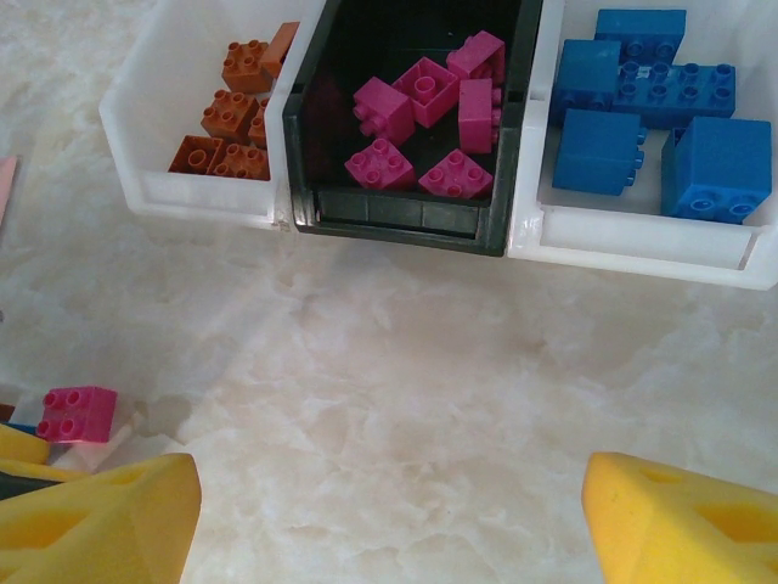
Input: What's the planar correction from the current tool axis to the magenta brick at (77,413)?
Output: left by 180 mm, then down by 107 mm
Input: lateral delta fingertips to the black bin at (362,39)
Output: left by 16 mm
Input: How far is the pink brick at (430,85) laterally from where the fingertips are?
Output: right by 27 mm
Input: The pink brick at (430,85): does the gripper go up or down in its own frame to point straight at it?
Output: up
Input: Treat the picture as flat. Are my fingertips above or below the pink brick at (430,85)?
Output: below
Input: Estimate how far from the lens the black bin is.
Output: 304 mm
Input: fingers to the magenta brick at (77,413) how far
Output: 257 mm
